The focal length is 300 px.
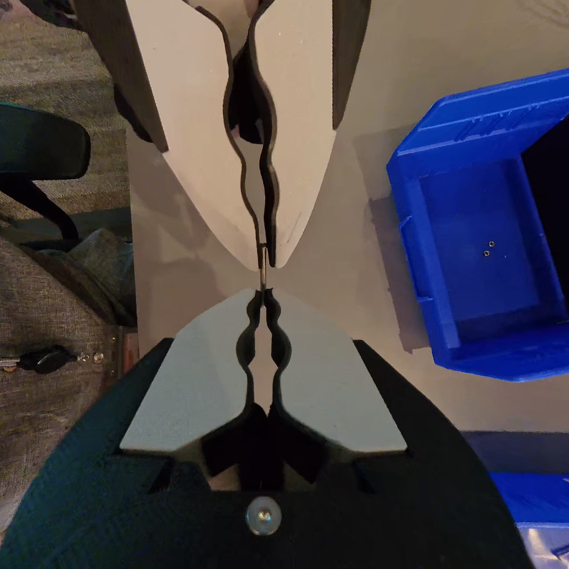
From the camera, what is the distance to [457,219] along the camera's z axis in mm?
336

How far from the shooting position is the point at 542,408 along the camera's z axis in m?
0.31

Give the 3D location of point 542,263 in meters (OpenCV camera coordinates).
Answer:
(0.263, -0.018, 0.330)

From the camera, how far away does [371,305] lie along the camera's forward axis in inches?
12.59

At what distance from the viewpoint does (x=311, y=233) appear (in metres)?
0.33

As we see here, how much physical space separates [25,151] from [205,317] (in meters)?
0.40

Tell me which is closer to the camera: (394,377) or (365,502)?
(365,502)

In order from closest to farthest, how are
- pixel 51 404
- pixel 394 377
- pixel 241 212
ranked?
pixel 394 377 → pixel 241 212 → pixel 51 404

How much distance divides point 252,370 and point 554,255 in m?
0.33

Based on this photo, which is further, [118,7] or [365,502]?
[118,7]

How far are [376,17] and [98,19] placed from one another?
39.0cm

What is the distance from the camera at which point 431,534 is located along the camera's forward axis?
0.151 feet

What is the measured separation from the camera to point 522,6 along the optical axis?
38.1 centimetres

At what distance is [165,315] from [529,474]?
39.6 cm

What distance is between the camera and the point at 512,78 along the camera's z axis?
0.37m

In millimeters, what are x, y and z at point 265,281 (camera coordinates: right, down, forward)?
(-10, 0, 140)

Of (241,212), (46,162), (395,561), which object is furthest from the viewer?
(46,162)

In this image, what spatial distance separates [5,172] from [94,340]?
0.730ft

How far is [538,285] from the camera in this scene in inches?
12.85

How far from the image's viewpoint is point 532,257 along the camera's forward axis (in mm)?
331

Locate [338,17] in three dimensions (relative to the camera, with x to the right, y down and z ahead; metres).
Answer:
(0.016, -0.086, 0.107)
